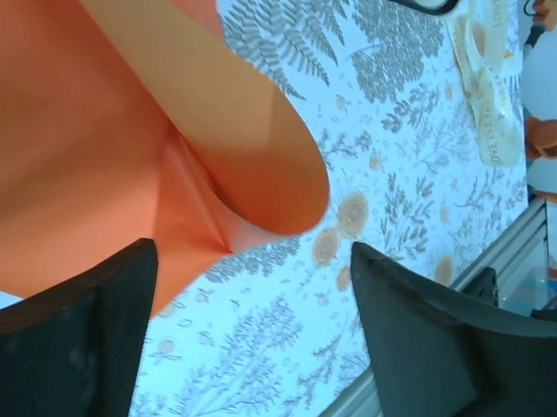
**Is the fern-print cloth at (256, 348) or the ribbon nearer my end effector?
(A) the fern-print cloth
(B) the ribbon**
(A)

